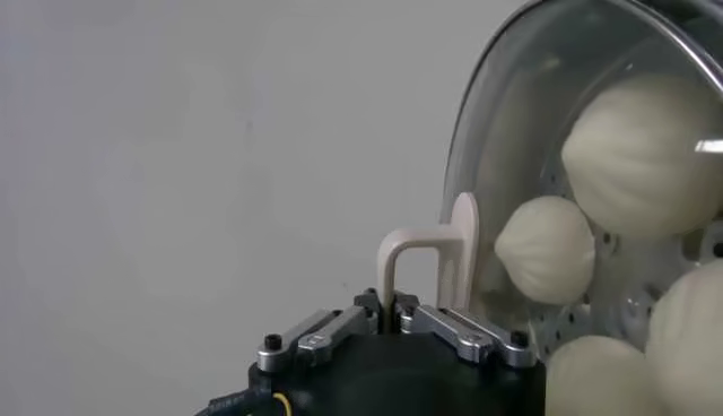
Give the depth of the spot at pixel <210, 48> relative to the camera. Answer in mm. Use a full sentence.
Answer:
The camera is separated from the spot at pixel <210, 48> by 487 mm.
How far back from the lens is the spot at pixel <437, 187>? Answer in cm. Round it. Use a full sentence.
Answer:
From the lens, the spot at pixel <437, 187> is about 52 cm away.
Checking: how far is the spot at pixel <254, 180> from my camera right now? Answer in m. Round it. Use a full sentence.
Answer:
The estimated depth of the spot at pixel <254, 180> from the camera is 0.51 m.
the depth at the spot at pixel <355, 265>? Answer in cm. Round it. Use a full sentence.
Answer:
The range from the camera to the spot at pixel <355, 265> is 53 cm.
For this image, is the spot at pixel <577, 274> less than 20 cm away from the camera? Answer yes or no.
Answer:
No.
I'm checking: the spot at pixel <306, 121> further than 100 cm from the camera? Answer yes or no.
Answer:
No.
